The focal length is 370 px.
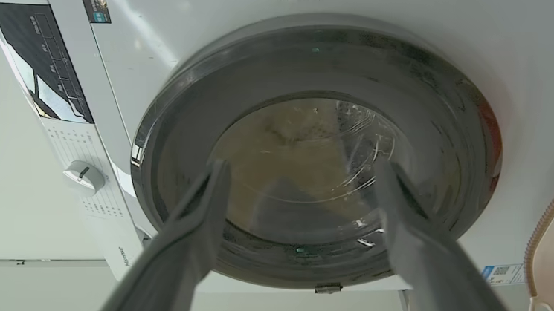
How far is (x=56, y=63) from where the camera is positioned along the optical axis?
43.1 centimetres

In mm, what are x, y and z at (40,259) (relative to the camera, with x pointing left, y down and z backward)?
(1046, 460, -1663)

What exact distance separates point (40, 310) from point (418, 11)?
5.276ft

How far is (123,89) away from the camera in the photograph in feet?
1.463

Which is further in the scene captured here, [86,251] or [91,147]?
[86,251]

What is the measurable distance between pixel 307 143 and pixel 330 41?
0.194 m

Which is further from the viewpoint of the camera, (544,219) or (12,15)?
(544,219)

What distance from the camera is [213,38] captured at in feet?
1.322

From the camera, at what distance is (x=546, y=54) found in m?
0.405

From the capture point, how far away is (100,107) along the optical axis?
1.522 ft

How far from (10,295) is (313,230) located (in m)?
1.424

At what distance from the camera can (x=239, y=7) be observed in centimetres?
38.1

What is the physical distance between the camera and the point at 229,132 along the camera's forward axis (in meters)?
0.465

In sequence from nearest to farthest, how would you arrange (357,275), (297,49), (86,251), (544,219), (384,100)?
(297,49)
(384,100)
(544,219)
(357,275)
(86,251)

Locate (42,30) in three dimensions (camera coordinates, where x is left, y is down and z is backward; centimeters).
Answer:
(25.5, -13.7, -40.5)

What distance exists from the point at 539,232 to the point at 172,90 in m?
0.537

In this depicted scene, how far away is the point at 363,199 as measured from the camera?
0.597 metres
